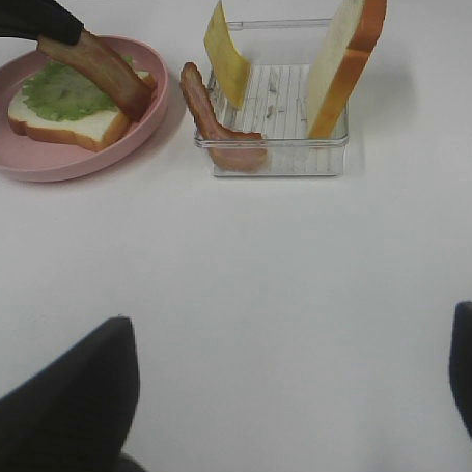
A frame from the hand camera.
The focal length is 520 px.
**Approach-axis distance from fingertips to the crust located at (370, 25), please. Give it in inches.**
Close to 12.9 inches.

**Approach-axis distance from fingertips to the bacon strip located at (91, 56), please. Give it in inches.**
Close to 15.6 inches.

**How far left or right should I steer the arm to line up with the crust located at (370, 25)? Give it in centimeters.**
Looks like 7.4 centimeters right.

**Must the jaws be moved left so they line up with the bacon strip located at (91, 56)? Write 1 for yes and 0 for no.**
1

